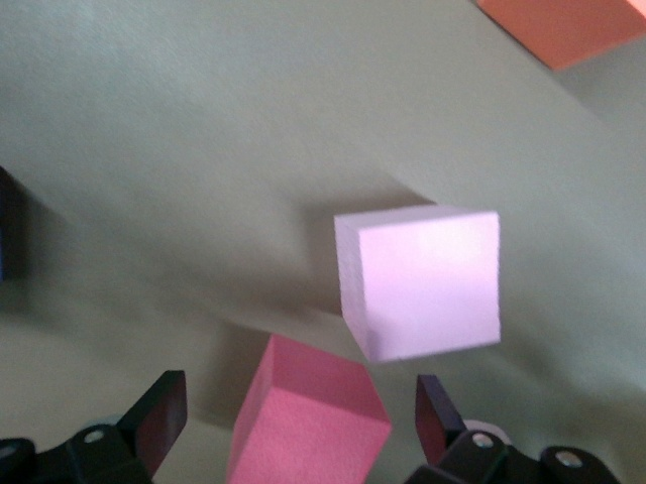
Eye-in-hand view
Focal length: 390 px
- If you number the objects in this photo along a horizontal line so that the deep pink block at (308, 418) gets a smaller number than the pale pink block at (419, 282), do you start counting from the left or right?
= left
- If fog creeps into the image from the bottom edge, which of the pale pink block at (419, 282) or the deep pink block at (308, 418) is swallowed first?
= the deep pink block
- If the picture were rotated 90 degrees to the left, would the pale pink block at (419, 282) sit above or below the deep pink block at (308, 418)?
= above
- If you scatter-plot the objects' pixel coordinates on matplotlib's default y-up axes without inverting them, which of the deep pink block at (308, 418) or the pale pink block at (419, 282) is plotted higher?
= the deep pink block
